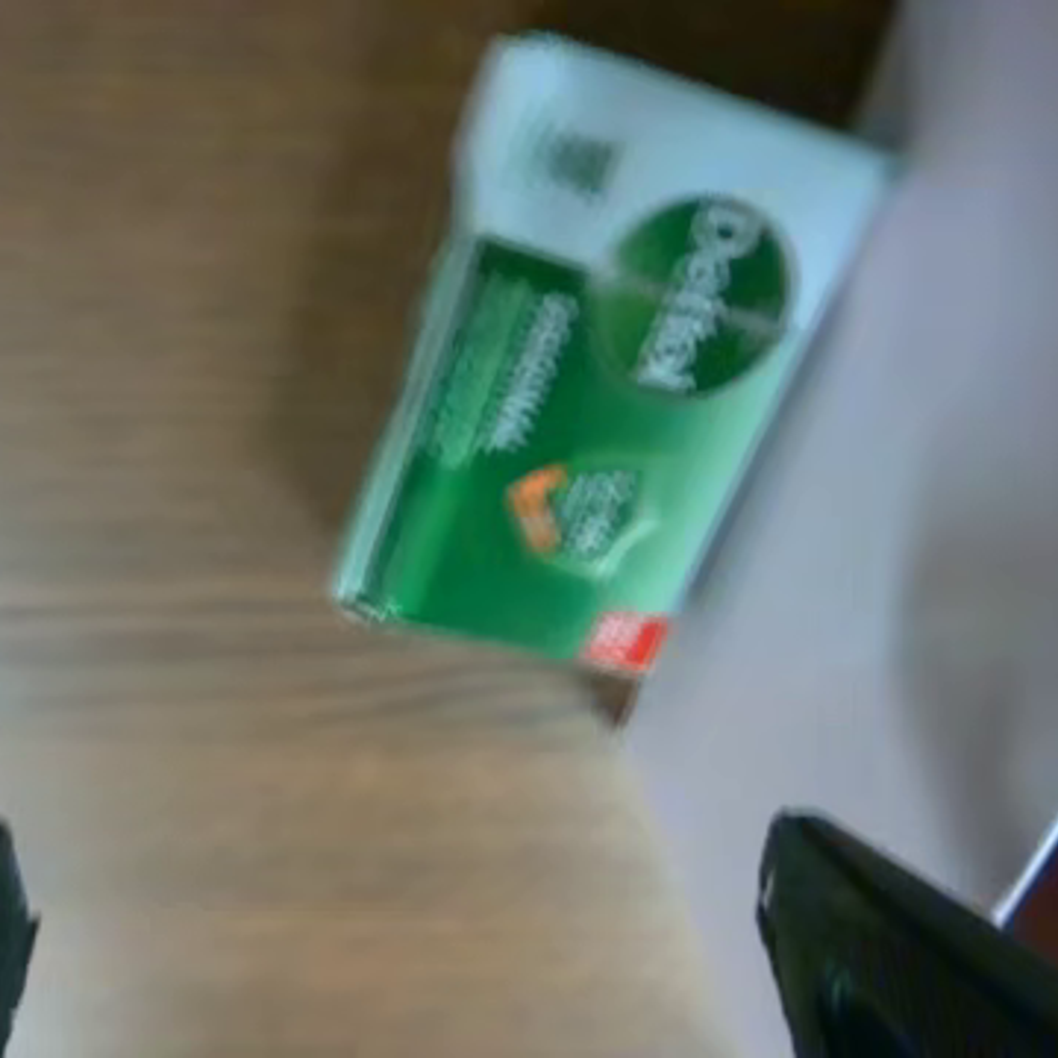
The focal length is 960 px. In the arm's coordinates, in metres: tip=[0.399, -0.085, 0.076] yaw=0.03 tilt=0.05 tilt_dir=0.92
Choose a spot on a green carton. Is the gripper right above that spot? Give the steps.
Green carton: pixel (659, 207)
Going straight down, the gripper lands at: (388, 596)
Offset right in the picture ≈ 0.036 m
Offset up in the picture ≈ 0.058 m
Picture right, in the arm's axes = (cos(yaw), sin(yaw)) = (cos(0.03), sin(0.03)) = (1.000, 0.030)
Picture up, in the arm's axes = (-sin(yaw), cos(yaw)) = (-0.030, 1.000)
Move = offset right * picture right + offset up * picture up = 0.036 * (1.000, 0.030) + 0.058 * (-0.030, 1.000) = (0.034, 0.059) m
Goal = tip + move = (0.399, -0.085) + (0.034, 0.059) = (0.433, -0.026) m
Length of the move = sqrt(0.034^2 + 0.059^2) = 0.068 m
Lined up (within 0.02 m)? 0.068 >= 0.02, so no
